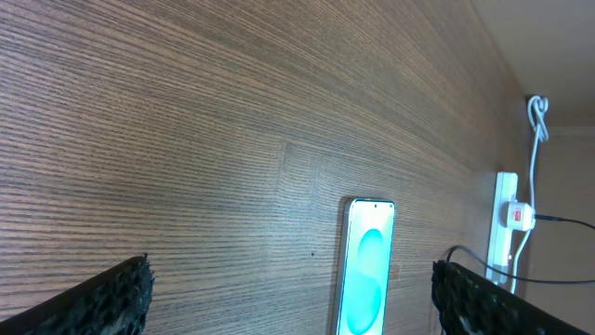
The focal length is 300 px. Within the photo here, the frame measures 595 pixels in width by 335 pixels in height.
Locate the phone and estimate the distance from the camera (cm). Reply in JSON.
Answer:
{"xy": [366, 270], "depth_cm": 26.5}

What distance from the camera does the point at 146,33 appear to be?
0.144 meters

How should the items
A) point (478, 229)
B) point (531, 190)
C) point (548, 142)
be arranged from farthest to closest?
point (548, 142) > point (531, 190) > point (478, 229)

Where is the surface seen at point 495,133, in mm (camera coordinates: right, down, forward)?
(360, -64, 547)

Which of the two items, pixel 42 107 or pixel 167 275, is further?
pixel 167 275

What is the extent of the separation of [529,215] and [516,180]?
0.242ft

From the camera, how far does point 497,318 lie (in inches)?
2.69

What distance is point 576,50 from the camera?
0.518 m

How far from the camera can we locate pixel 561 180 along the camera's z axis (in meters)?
0.826

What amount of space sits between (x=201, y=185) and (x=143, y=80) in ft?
0.197

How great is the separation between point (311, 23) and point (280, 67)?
0.047 meters

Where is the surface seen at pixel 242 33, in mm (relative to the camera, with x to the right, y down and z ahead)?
(-34, -81, 180)

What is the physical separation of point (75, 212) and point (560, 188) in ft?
3.533

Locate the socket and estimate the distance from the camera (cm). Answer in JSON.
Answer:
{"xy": [504, 230], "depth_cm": 54.4}

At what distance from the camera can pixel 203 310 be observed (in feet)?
0.557

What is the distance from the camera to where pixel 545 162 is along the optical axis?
0.858 m

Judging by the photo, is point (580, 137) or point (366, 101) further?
point (580, 137)

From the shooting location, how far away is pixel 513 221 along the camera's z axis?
1.720 ft

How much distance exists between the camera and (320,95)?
0.228m
